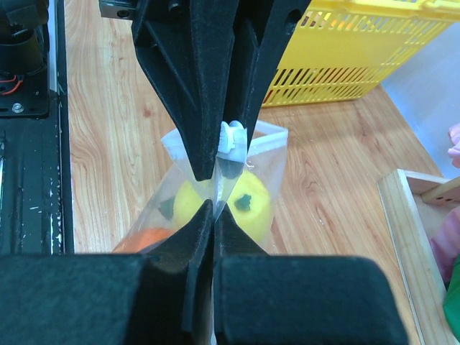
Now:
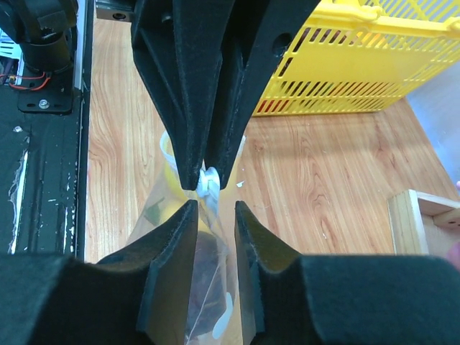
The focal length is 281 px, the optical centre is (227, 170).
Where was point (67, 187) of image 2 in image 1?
[50, 193]
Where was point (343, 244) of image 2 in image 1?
[340, 228]
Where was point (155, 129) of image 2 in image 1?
[140, 127]
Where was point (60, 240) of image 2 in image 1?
[47, 249]
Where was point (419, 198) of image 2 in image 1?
[407, 177]
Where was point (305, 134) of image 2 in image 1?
[291, 124]
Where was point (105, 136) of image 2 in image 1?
[87, 138]
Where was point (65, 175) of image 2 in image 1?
[46, 181]
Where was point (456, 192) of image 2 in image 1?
[438, 170]
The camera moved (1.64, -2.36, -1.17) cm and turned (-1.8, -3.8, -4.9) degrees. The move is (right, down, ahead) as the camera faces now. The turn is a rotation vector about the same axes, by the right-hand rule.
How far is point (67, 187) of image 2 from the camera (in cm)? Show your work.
Same point in image 1: (50, 193)
Lens distortion: small
With the camera's turn undone = (50, 193) rotated by (1.8, 3.8, 4.9) degrees = (74, 170)
Disparity in y = 170 - 187 = -17 px
Pixels from centre = 170 - 170 = 0 px
Depth = (focal length * move down - pixels from centre * move ahead) / disparity = (281 * (-2.36) - 0 * (-1.17)) / (-17) = (-663.16 - 0) / (-17) = -663.16 / (-17) = 39.0 cm
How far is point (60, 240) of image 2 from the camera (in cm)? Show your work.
Same point in image 1: (47, 249)
Lens distortion: small
With the camera's turn undone = (47, 249) rotated by (1.8, 3.8, 4.9) degrees = (68, 223)
Disparity in y = 223 - 240 = -17 px
Pixels from centre = 223 - 170 = 53 px
Depth = (focal length * move down - pixels from centre * move ahead) / disparity = (281 * (-2.36) - 53 * (-1.17)) / (-17) = (-663.16 - (-62.01)) / (-17) = -601.15 / (-17) = 35.4 cm
